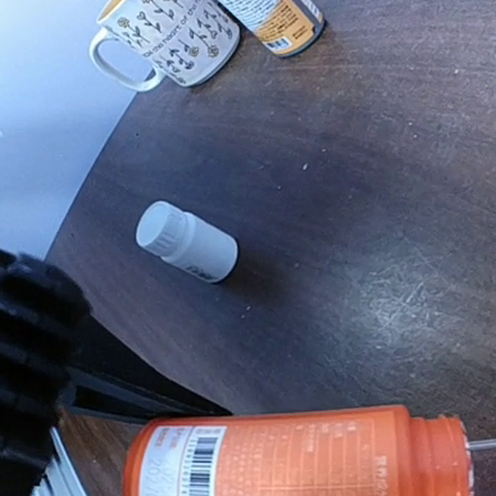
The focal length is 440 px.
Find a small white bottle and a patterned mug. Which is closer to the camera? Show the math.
Small white bottle: at (173, 233), depth ~ 23.8 cm
Patterned mug: at (173, 26), depth ~ 33.3 cm
Depths: 23.8 < 33.3
Closer: small white bottle
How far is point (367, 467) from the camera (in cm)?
10.4
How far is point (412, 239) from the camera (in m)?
0.20
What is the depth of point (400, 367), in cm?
18.1
